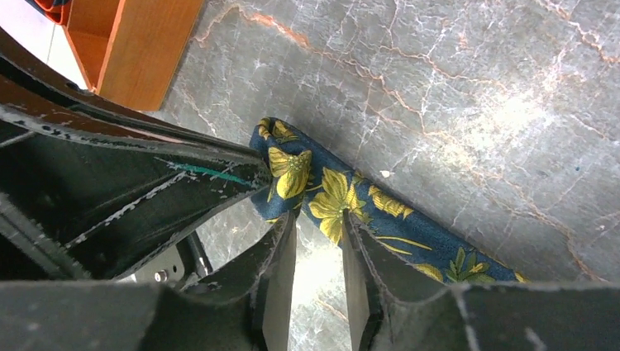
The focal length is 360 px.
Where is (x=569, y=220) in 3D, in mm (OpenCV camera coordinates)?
(87, 15, 116)

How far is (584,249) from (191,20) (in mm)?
264

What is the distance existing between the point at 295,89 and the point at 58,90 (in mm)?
108

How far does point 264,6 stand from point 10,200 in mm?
159

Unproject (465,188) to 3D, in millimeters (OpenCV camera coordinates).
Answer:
(61, 5, 138)

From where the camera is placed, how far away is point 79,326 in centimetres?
3.3

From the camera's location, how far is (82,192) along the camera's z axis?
0.13 meters

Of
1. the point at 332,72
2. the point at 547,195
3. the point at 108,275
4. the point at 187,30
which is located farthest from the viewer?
the point at 187,30

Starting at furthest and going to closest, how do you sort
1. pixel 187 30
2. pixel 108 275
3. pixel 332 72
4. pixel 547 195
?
pixel 187 30
pixel 332 72
pixel 108 275
pixel 547 195

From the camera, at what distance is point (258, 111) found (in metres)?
0.22

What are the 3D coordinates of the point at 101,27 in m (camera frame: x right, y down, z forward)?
(-0.179, -0.127, 0.313)

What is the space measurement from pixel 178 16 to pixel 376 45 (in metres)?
0.16

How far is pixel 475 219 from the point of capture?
13.6 cm

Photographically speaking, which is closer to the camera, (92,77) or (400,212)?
(400,212)

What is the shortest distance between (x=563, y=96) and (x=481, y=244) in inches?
2.34

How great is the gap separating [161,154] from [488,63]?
5.04 inches

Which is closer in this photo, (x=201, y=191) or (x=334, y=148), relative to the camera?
(x=201, y=191)

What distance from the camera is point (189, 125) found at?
274 mm

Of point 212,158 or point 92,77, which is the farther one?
point 92,77

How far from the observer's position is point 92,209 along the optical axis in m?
0.14

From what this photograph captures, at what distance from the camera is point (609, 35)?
0.11 m

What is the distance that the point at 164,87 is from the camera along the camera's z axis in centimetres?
29.1

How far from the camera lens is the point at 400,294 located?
0.225 feet
